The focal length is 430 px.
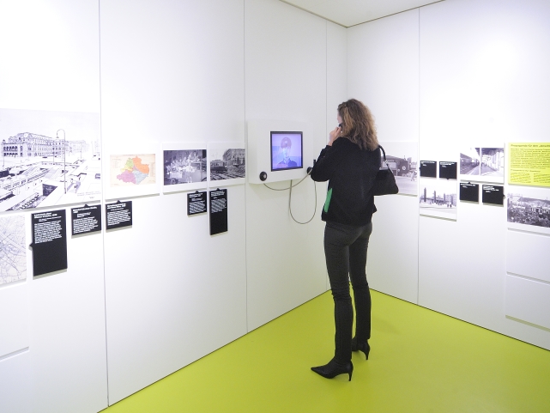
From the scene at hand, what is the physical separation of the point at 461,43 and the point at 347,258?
2.39m

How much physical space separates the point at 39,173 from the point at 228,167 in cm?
146

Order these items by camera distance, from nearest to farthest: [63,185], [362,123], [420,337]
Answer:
[63,185] < [362,123] < [420,337]

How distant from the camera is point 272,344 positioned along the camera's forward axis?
12.1 ft

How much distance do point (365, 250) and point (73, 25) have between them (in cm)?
243

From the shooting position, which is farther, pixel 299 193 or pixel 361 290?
pixel 299 193

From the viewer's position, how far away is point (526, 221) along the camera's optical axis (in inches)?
140

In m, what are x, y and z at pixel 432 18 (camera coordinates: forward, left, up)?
(4.13, -1.53, 1.83)

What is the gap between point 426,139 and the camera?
4272mm

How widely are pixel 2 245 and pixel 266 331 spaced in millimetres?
2327

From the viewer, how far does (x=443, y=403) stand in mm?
2830

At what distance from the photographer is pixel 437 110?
4.16 meters

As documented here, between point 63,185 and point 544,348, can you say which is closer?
point 63,185

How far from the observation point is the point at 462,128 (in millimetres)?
3975

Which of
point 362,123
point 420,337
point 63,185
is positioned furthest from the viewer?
point 420,337

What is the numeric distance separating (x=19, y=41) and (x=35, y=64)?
0.13 meters

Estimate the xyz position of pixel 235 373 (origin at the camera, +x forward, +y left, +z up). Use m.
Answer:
(3.23, 0.29, -1.25)

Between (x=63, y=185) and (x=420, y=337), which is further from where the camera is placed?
(x=420, y=337)

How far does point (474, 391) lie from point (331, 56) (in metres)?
3.53

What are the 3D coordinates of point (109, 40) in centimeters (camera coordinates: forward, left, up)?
(270, 102, 103)

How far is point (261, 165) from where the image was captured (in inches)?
147

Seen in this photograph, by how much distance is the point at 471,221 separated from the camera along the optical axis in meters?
3.96

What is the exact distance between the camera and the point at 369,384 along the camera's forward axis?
307cm
